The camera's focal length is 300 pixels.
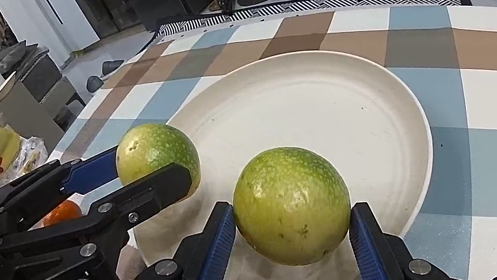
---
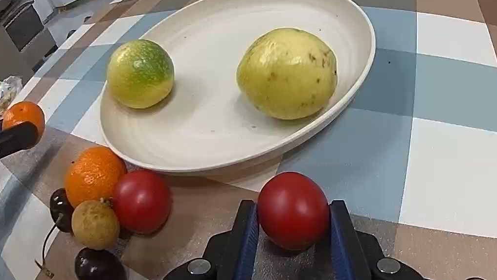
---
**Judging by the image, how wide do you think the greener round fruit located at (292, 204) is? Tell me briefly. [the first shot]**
Just about 1.9 inches.

